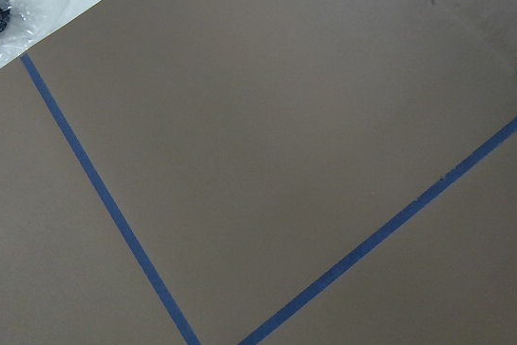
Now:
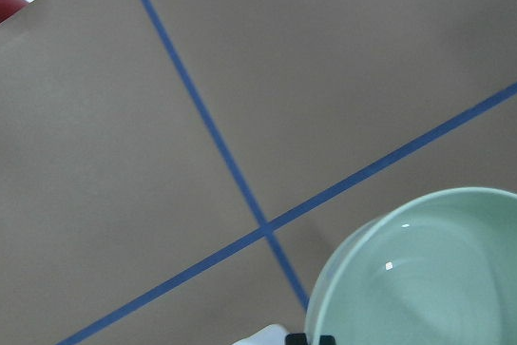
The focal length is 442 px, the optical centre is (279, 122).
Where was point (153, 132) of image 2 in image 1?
[74, 263]
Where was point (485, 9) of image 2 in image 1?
[415, 93]
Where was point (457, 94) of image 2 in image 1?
[404, 182]
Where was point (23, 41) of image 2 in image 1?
out of view
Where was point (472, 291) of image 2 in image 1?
out of view
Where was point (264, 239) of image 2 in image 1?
out of view
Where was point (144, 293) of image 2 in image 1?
out of view
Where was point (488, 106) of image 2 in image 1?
[436, 192]
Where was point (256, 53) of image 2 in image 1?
[188, 159]
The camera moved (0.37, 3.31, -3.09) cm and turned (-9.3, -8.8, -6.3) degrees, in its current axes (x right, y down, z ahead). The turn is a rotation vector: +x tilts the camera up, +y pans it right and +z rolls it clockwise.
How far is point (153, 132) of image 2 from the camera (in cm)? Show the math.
In image 1: (74, 263)
Lens distortion: small
Without the rotation = (74, 263) rotated by (9.3, 8.8, 6.3) degrees = (148, 164)
Disparity in y = 164 - 132 = 32 px
Pixels from centre = 164 - 122 = 42 px
Depth = (focal length * move down - pixels from centre * move ahead) / disparity = (442 * 3.31 - 42 * (-3.09)) / 32 = (1463.02 - (-129.78)) / 32 = 1592.8 / 32 = 49.8 cm
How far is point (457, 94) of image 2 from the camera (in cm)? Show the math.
In image 1: (404, 182)
Lens distortion: small
Without the rotation = (404, 182) rotated by (9.3, 8.8, 6.3) degrees = (475, 129)
Disparity in y = 129 - 94 = 35 px
Pixels from centre = 129 - 122 = 7 px
Depth = (focal length * move down - pixels from centre * move ahead) / disparity = (442 * 3.31 - 7 * (-3.09)) / 35 = (1463.02 - (-21.63)) / 35 = 1484.65 / 35 = 42.4 cm
